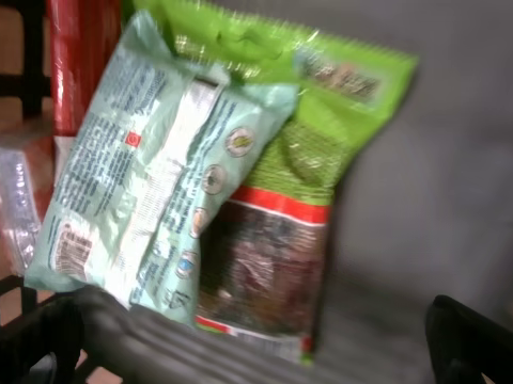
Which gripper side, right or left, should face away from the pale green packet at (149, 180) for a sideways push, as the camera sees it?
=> right
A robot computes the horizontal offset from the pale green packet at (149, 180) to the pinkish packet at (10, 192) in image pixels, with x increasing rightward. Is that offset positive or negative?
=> negative
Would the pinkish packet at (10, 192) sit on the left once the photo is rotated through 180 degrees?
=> no
